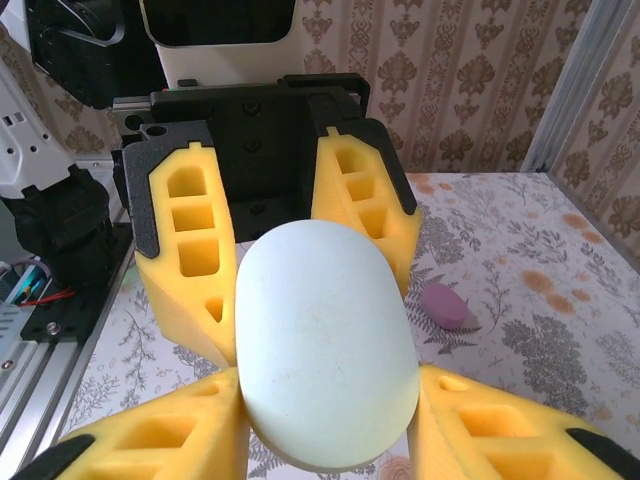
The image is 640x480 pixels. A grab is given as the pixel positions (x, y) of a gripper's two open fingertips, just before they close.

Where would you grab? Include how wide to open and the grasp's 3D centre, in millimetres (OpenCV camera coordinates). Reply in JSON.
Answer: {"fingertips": [[420, 286], [461, 339]], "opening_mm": 85, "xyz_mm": [141, 87, 472]}

